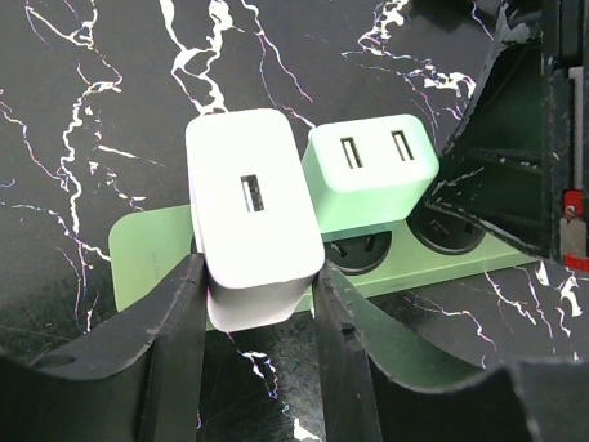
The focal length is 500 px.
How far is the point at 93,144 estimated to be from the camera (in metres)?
0.229

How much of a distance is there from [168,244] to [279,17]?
5.95 inches

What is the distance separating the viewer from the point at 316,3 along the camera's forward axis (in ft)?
0.922

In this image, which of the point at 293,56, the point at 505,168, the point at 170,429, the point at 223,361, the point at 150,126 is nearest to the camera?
the point at 170,429

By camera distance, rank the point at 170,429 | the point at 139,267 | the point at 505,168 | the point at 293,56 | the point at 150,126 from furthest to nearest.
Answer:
the point at 293,56
the point at 150,126
the point at 139,267
the point at 505,168
the point at 170,429

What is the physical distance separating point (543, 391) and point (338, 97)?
0.239 m

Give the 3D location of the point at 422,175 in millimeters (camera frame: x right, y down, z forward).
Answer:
(41, -15, 164)

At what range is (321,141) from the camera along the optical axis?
0.162 metres

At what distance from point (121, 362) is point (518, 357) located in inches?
8.23

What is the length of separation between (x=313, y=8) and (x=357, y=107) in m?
0.066

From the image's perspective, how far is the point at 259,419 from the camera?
20.3cm

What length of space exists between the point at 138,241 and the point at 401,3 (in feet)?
0.684

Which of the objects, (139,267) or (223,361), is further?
(223,361)

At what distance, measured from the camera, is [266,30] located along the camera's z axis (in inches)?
10.56

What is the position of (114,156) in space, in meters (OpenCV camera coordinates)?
(-0.084, -0.030, 0.229)

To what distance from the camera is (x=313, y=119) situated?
25.5 centimetres

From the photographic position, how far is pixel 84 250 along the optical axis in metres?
0.212

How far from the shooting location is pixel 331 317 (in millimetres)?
110

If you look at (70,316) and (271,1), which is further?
(271,1)

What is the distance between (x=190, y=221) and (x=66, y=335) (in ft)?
0.229

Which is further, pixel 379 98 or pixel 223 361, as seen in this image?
pixel 379 98

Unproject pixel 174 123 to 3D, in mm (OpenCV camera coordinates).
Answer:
(-58, -47, 240)

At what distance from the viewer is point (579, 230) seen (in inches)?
4.66
